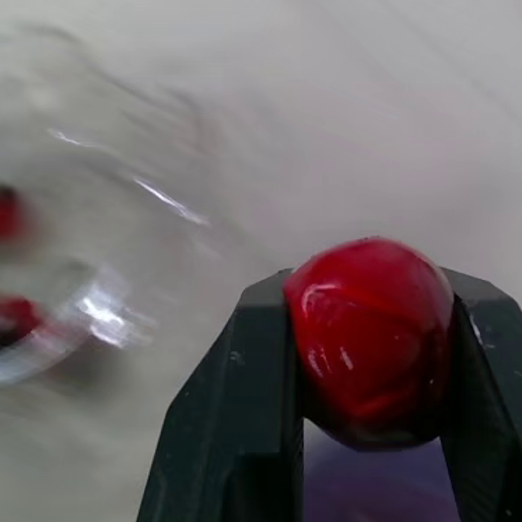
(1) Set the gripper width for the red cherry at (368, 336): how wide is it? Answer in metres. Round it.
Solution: 0.02m
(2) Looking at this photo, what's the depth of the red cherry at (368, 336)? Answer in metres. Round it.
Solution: 0.07m
